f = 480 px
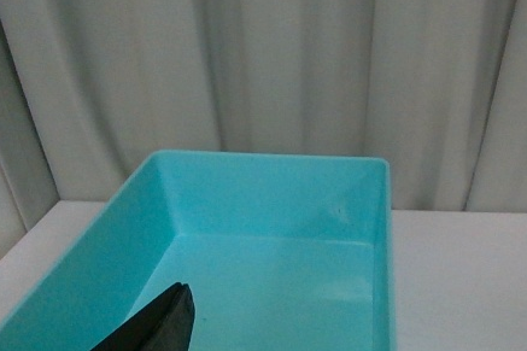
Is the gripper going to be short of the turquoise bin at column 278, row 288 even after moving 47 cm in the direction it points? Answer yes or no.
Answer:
no
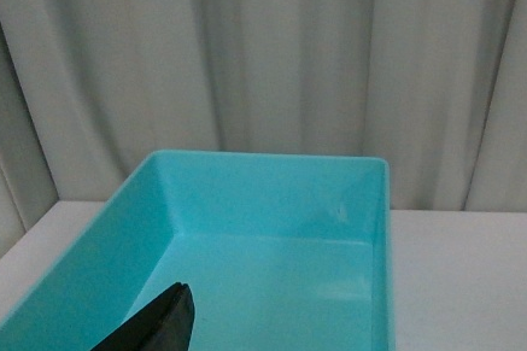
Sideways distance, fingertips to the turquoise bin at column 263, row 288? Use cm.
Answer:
The arm's lateral step to align the jaws with the turquoise bin at column 263, row 288 is 7.8 cm to the left.
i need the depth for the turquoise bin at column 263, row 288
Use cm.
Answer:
The turquoise bin at column 263, row 288 is at a depth of 46.4 cm.
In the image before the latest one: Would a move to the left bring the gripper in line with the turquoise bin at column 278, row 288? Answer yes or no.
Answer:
yes
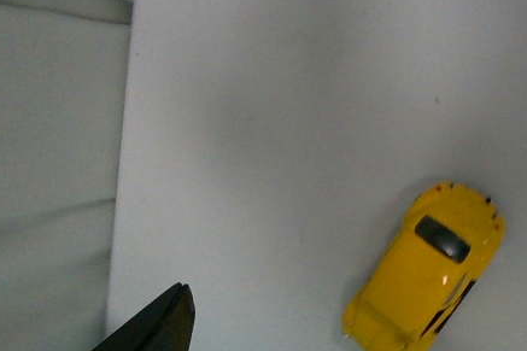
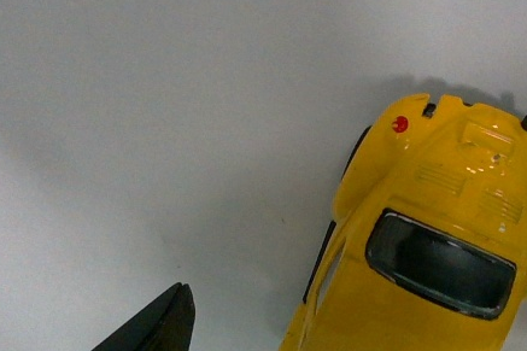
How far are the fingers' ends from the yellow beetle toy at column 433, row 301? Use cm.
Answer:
From the fingertips, the distance to the yellow beetle toy at column 433, row 301 comes to 1.9 cm.
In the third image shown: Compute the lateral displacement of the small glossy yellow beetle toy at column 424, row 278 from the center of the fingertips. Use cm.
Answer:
Lining my fingers up with the small glossy yellow beetle toy at column 424, row 278 takes a sideways move of 3.1 cm to the right.
